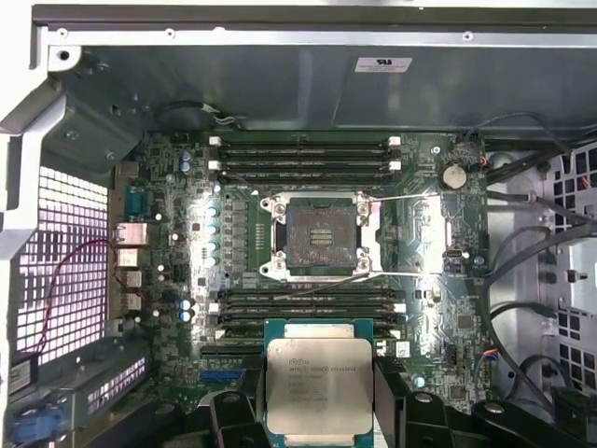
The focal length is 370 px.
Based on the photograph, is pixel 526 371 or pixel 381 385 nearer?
pixel 381 385

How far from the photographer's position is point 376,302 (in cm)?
30.8

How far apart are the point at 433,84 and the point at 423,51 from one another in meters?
0.06

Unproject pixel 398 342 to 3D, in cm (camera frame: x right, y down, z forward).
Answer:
(8.4, 9.5, 30.9)

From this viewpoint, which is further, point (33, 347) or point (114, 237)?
point (114, 237)

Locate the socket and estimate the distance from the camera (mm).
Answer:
(322, 234), 312 mm

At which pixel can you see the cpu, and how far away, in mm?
[319, 385], 144 mm

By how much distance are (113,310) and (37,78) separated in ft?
0.58

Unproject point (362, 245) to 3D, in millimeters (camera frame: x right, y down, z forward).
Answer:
(53, 14, 309)

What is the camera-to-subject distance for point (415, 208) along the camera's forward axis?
1.038 feet

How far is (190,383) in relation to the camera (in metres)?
0.31

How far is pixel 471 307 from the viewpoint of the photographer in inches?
12.27

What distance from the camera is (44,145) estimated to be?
18.4 cm

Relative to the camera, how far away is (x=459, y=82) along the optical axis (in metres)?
0.23

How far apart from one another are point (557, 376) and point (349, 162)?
0.26 meters

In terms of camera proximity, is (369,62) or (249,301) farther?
(249,301)

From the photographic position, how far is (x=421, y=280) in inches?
12.32

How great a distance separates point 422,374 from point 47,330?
0.27m

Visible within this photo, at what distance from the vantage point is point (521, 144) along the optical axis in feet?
1.10
